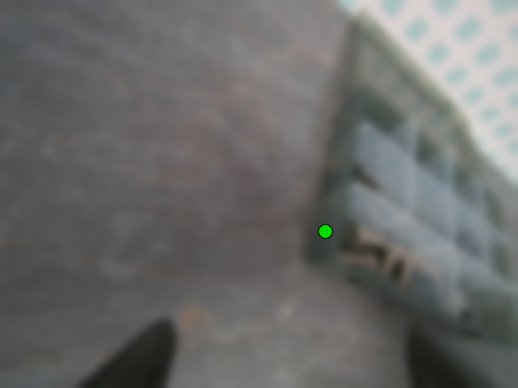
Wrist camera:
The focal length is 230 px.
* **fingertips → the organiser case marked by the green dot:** 11.8 centimetres
